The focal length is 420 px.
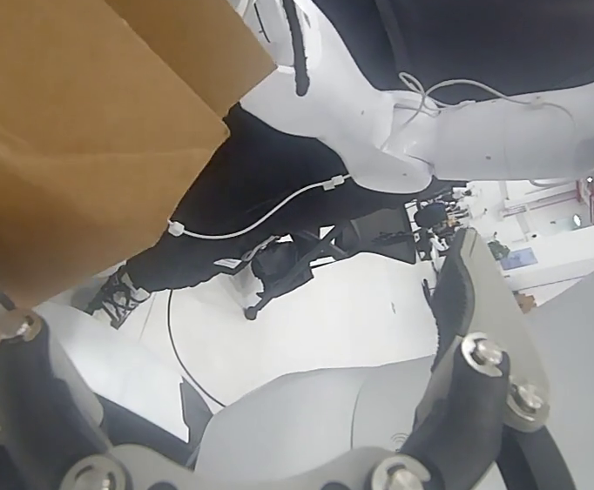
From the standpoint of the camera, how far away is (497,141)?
1.383 feet

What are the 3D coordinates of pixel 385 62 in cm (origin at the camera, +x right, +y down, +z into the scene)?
(13.2, -27.3, 61.6)

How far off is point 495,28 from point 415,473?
26.33 inches

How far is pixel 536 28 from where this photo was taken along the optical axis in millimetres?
568

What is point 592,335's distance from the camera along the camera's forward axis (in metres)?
0.28

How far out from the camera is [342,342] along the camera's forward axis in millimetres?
2916

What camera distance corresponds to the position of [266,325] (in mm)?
2076

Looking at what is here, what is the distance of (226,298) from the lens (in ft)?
6.02

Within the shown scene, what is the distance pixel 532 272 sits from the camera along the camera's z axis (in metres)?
6.60

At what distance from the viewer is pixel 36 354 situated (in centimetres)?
7.5

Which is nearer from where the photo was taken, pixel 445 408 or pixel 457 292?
pixel 445 408

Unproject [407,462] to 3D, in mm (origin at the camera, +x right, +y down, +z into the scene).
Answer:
(17, 33, 66)

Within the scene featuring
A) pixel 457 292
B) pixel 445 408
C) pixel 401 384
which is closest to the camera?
pixel 445 408

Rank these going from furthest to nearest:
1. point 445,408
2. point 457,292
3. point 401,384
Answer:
point 401,384 → point 457,292 → point 445,408

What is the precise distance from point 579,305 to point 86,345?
701 mm

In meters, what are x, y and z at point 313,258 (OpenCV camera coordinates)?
(0.070, 0.060, 1.887)

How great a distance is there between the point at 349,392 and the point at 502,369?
12.52 inches

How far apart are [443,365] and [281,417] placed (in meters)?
0.33

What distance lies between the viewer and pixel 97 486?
0.06 m

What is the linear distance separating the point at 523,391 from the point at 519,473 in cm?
1.5

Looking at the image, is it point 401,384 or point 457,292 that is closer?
point 457,292

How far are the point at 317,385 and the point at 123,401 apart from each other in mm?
491
